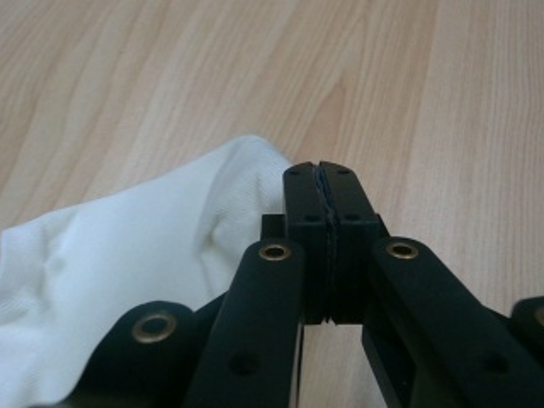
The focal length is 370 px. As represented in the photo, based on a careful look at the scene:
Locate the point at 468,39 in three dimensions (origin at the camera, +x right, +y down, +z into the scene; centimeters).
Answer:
(10.4, -8.7, 18.9)

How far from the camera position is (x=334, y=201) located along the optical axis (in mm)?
93

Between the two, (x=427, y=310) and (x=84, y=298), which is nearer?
(x=427, y=310)

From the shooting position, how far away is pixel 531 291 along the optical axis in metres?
0.13

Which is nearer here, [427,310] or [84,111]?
[427,310]

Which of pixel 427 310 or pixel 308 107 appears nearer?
pixel 427 310

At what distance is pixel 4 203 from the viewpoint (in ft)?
0.51

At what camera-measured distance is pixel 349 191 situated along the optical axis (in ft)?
0.32

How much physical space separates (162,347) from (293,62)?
6.35 inches

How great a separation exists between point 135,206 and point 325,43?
0.410 ft

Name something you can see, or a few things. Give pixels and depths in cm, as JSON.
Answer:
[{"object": "sock", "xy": [116, 255], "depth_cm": 14.2}]

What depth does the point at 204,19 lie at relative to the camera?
20.3cm

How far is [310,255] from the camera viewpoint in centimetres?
8.5

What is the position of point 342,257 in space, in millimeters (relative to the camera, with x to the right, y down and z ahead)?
(16, 12, 85)

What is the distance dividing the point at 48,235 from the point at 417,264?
0.14 m

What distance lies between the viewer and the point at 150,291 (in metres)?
0.12

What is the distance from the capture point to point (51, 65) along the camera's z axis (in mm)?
191
